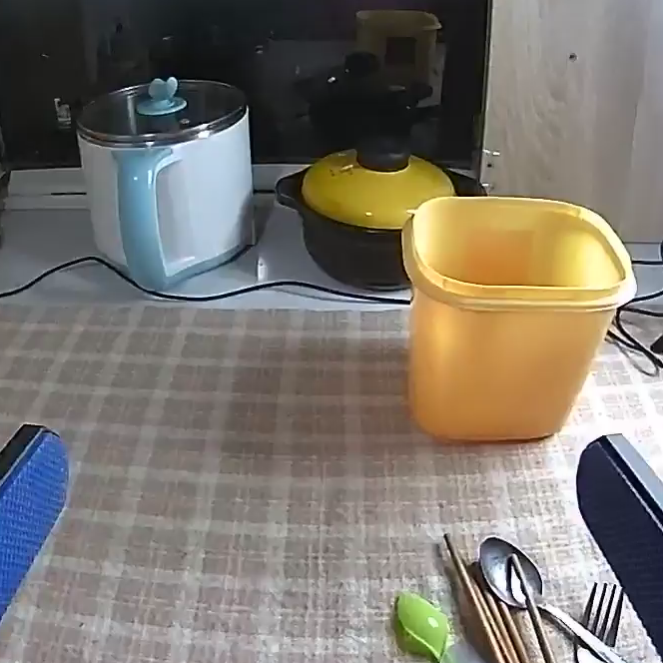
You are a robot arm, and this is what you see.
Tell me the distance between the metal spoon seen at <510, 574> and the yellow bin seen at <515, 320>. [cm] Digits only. 15.4
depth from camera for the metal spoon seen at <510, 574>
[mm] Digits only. 319
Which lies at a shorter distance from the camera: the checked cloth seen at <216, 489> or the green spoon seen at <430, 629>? green spoon
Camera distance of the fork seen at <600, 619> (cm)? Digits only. 28.8
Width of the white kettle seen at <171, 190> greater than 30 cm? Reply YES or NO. NO
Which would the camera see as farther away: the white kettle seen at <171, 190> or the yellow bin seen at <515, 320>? white kettle
